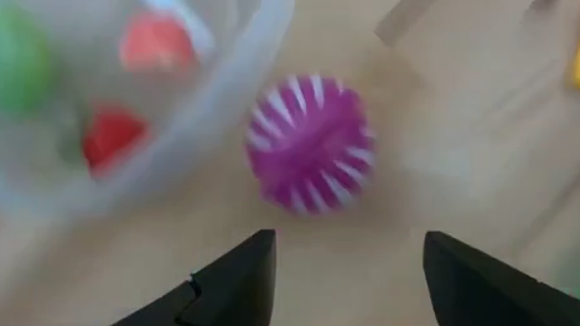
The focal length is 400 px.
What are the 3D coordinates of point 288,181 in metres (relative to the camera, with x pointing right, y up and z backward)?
(-0.001, -0.007, -0.153)

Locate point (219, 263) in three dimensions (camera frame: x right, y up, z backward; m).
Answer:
(-0.014, -0.021, -0.084)

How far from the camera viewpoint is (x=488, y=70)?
0.183 meters

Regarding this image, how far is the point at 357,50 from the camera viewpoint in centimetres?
19.0

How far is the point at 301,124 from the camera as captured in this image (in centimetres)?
15.2

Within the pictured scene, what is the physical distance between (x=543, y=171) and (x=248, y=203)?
5.54 inches

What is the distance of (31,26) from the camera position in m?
0.182

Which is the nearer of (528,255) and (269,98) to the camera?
(269,98)

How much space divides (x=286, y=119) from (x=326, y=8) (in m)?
0.070

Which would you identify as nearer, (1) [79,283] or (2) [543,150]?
(2) [543,150]

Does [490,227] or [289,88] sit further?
[490,227]

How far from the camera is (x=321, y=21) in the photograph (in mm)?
191

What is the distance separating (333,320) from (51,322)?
145 mm

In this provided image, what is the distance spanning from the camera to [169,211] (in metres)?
0.201

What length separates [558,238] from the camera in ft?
0.589

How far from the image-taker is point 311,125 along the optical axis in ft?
0.497

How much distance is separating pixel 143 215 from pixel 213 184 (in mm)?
39
